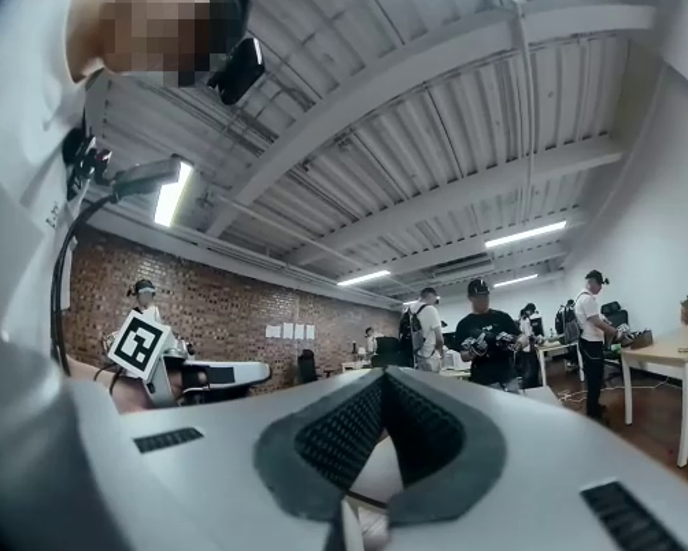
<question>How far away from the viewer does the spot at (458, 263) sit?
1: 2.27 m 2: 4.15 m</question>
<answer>2</answer>
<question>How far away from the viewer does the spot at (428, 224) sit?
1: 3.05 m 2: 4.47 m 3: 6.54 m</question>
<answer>1</answer>
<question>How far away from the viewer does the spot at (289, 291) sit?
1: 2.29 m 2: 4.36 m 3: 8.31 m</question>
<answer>2</answer>
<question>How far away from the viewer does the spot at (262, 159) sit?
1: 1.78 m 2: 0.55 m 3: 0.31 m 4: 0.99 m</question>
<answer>1</answer>
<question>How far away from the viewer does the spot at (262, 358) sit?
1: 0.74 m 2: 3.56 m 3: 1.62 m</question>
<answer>2</answer>
